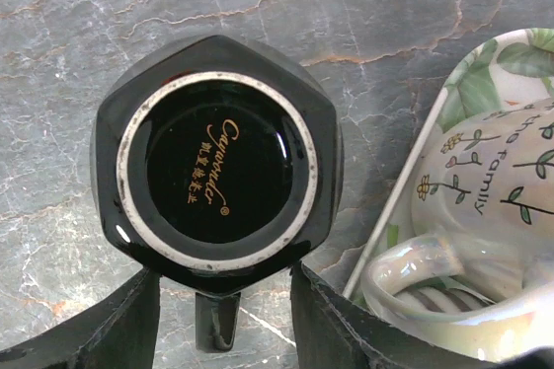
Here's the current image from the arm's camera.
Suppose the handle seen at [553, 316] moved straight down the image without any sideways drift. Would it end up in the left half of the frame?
No.
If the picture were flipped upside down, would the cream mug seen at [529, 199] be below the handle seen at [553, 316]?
Yes.
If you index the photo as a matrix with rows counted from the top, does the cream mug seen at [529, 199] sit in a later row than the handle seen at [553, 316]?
No.
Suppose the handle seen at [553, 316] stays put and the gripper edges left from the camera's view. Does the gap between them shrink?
No.
